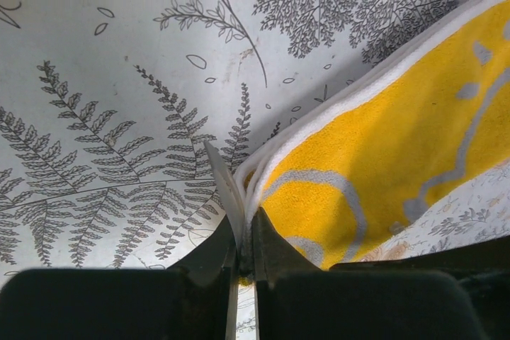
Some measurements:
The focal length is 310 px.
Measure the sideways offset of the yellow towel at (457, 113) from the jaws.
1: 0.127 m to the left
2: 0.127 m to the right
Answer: 2: 0.127 m to the right
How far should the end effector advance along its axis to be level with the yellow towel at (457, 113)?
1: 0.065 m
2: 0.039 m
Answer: 1: 0.065 m
